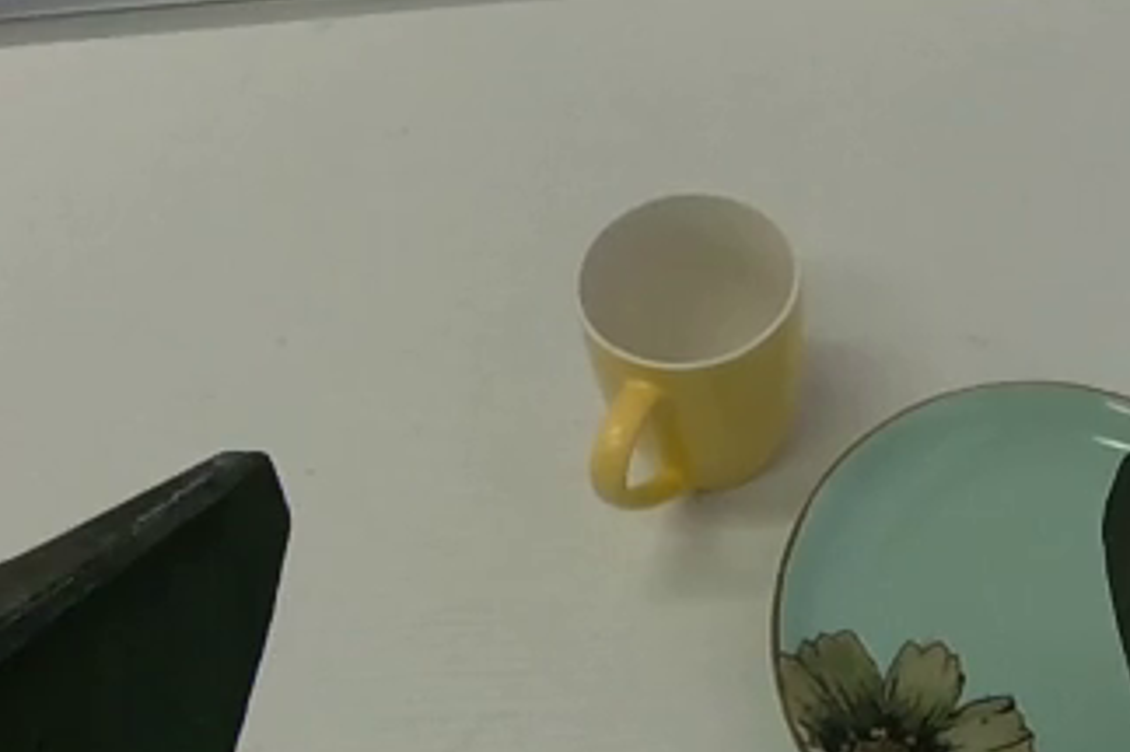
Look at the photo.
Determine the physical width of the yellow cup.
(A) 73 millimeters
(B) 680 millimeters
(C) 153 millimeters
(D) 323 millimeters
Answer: A
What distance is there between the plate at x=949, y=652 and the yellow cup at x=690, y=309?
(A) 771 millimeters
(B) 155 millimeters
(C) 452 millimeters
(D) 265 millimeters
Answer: B
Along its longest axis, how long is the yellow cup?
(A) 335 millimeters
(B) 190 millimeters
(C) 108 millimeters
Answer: C
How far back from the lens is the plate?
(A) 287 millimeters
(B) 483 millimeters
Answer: B
